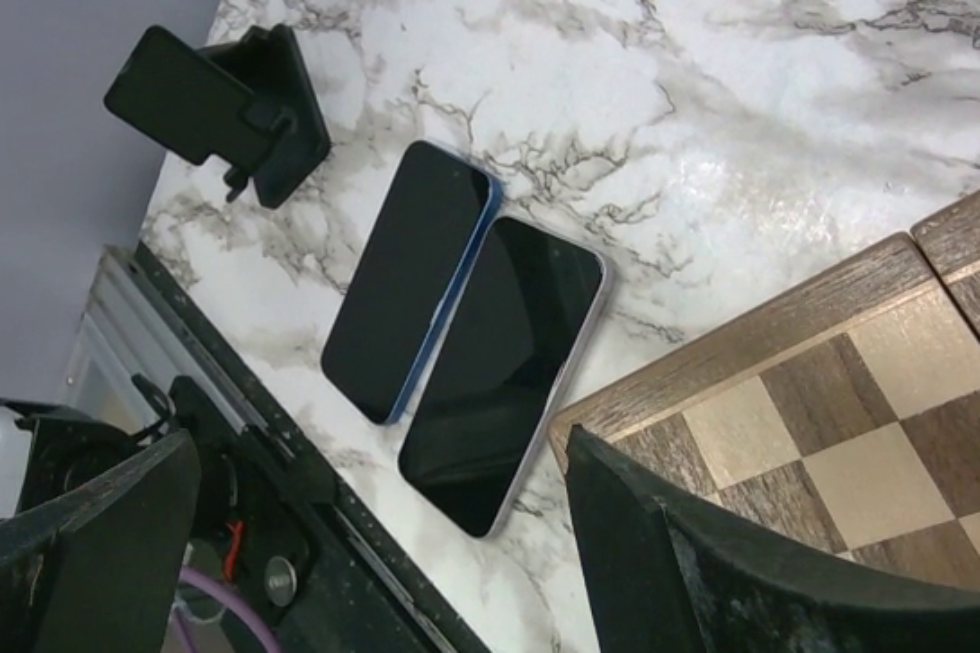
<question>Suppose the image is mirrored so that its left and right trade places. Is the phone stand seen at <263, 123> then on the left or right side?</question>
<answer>right</answer>
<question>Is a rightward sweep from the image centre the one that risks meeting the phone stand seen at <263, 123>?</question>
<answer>no</answer>
